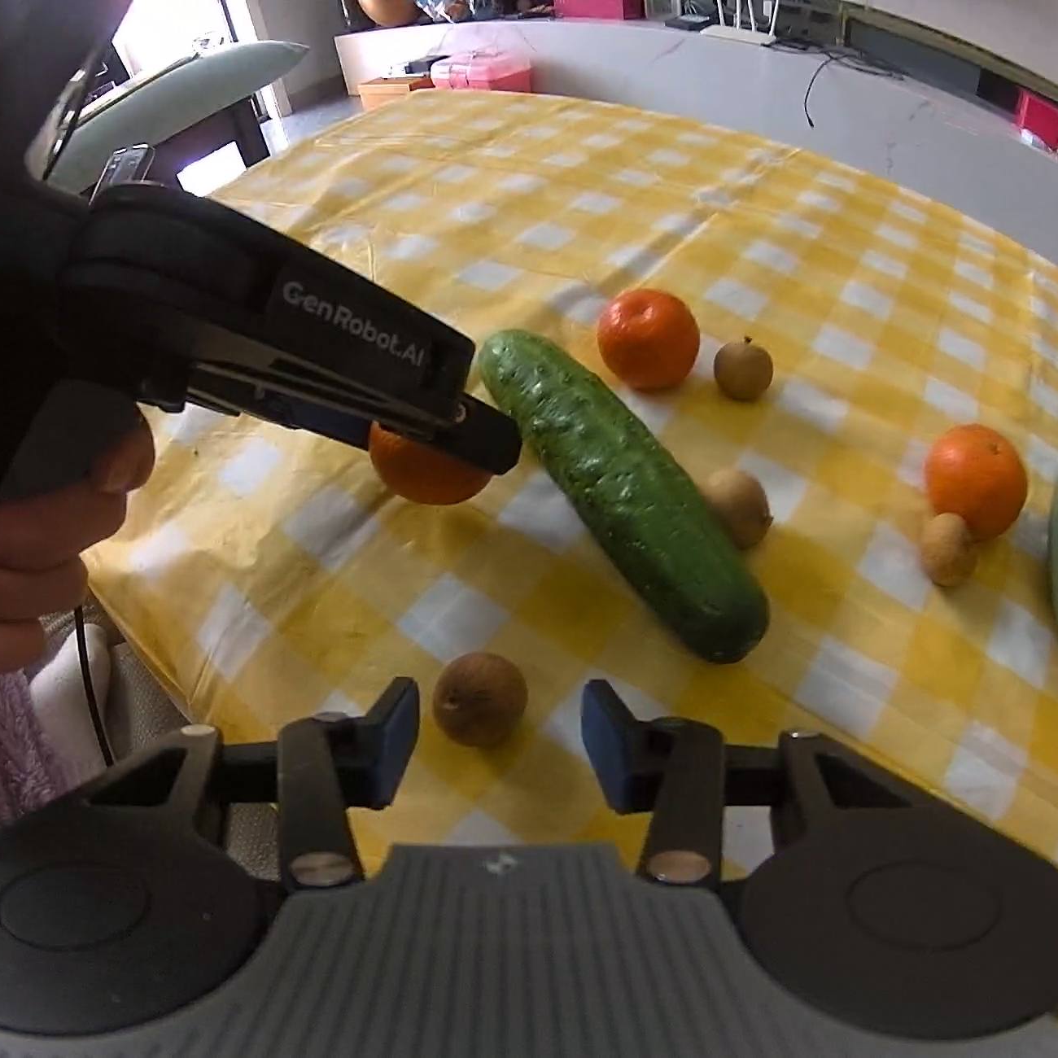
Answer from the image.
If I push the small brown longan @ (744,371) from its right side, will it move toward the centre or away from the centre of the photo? toward the centre
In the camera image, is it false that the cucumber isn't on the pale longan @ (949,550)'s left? yes
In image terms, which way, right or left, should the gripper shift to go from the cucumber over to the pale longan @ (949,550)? right
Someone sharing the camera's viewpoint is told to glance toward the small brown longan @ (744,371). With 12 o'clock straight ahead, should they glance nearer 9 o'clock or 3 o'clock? 3 o'clock
